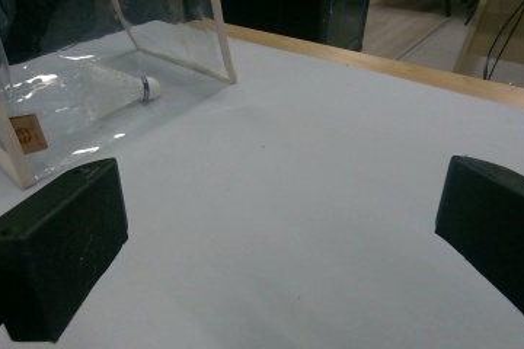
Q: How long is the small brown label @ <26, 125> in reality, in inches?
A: approx. 1.2 inches
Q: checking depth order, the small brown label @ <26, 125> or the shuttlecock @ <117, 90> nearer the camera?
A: the small brown label
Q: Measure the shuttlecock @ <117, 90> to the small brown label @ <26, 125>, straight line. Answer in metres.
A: approx. 0.138 metres
